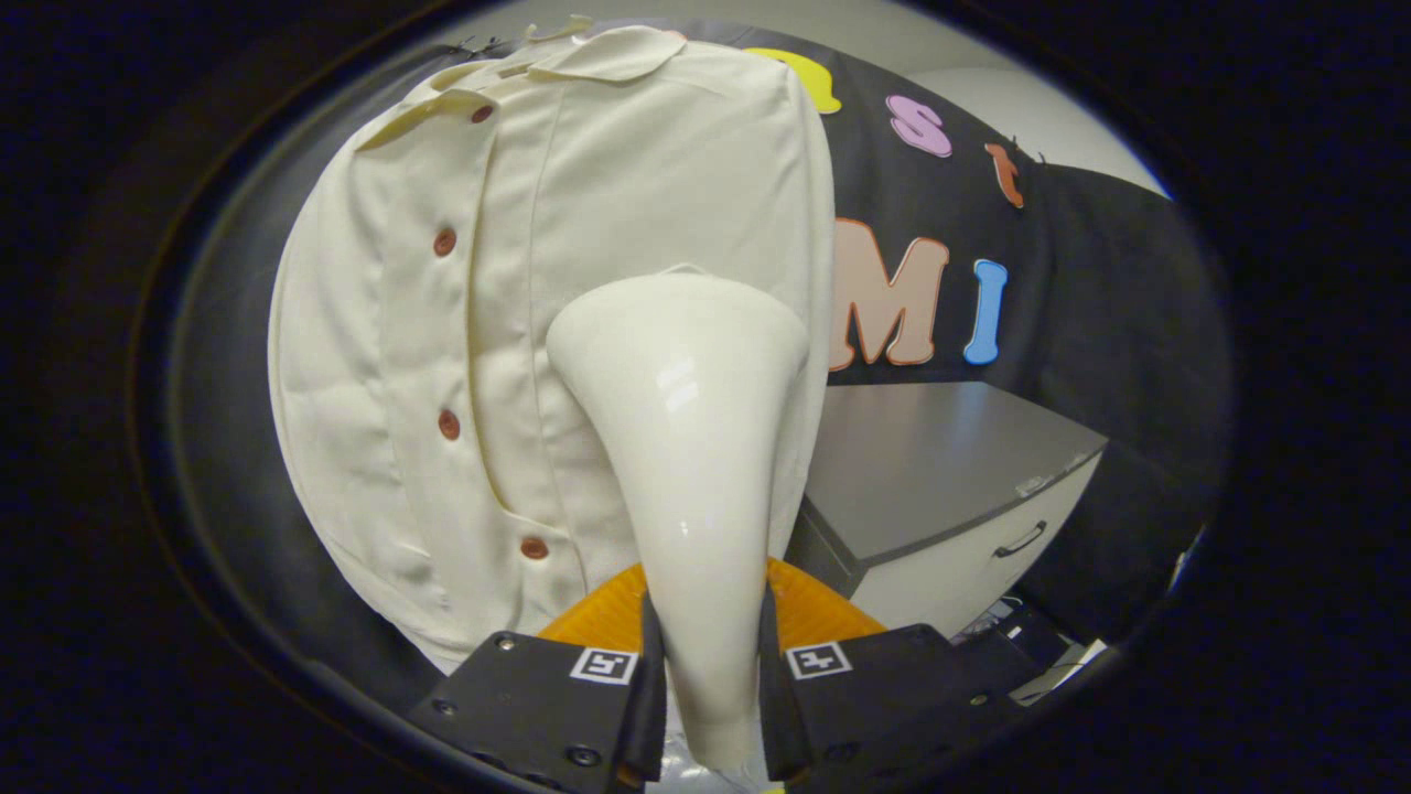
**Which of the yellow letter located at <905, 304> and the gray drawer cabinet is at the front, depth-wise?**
The gray drawer cabinet.

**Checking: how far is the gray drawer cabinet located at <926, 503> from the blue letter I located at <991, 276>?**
About 79.5 centimetres, straight-line.

